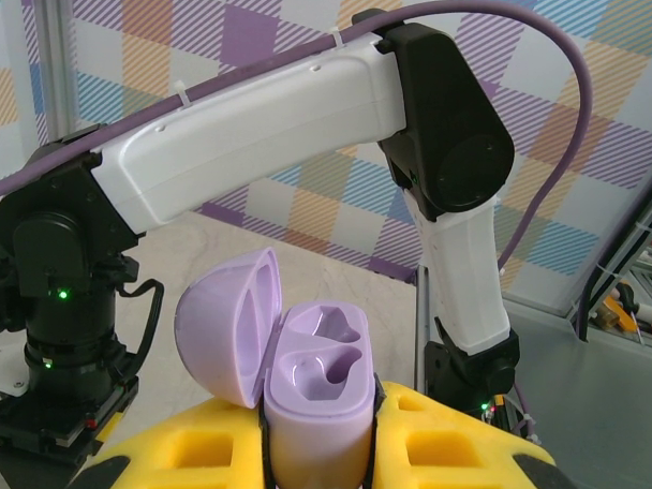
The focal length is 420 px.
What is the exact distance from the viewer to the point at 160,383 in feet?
1.491

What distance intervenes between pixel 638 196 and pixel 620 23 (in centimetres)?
26.7

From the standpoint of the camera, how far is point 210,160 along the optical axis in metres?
0.242

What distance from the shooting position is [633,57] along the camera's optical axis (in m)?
0.596

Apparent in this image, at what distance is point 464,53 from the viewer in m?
0.629

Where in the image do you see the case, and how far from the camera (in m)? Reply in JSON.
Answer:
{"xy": [314, 405], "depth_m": 0.076}

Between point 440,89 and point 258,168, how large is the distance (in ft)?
0.371

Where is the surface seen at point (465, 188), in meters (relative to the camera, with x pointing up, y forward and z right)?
(0.037, 0.280, 0.092)

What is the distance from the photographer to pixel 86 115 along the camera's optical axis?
2.617 feet

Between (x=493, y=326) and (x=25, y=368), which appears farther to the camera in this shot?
(x=493, y=326)

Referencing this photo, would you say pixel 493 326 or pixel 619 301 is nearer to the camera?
pixel 493 326

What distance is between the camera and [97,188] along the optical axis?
8.91 inches

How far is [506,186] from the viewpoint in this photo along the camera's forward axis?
71.2cm

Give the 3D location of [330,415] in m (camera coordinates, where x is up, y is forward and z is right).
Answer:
(-0.030, 0.074, 0.001)

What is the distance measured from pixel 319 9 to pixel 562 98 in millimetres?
389

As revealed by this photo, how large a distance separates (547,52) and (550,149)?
145 mm

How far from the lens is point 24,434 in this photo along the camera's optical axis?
0.907 feet

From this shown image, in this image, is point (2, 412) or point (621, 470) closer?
point (2, 412)
